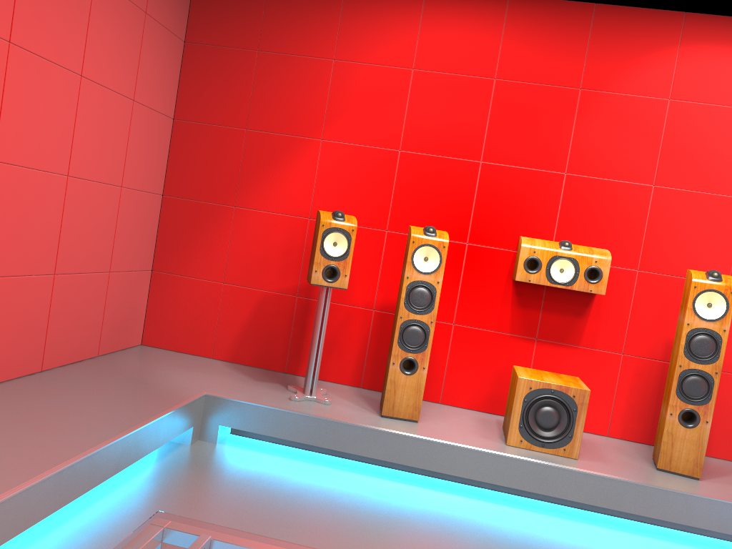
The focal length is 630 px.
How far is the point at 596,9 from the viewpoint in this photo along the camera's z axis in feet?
12.1

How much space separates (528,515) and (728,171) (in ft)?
7.34

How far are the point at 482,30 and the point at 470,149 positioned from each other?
2.34 ft

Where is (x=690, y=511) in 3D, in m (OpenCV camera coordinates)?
(1.51, 1.10, 2.95)

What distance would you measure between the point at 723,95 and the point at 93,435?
3.69 m

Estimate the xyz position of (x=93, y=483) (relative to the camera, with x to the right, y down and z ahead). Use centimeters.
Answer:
(-101, 77, 235)

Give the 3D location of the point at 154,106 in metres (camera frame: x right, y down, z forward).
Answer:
(-1.29, -1.03, 3.87)

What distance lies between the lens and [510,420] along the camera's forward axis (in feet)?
10.6

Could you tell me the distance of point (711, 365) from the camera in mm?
3152

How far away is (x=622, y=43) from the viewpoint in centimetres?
368

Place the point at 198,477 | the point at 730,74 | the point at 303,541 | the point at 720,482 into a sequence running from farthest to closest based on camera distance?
the point at 730,74
the point at 720,482
the point at 198,477
the point at 303,541

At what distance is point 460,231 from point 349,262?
0.81 metres

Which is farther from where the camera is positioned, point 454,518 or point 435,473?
point 435,473

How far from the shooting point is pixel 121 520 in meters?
2.35

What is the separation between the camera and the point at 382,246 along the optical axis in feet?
12.9

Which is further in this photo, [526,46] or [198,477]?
[526,46]

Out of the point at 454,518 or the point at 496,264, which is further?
the point at 496,264

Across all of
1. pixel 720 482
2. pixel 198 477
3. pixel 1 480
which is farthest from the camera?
pixel 720 482

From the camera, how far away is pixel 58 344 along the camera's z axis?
3.33m

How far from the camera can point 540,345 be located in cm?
380

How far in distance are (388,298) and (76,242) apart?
180 cm

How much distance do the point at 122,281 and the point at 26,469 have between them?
6.21 feet

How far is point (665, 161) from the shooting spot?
3.66 m
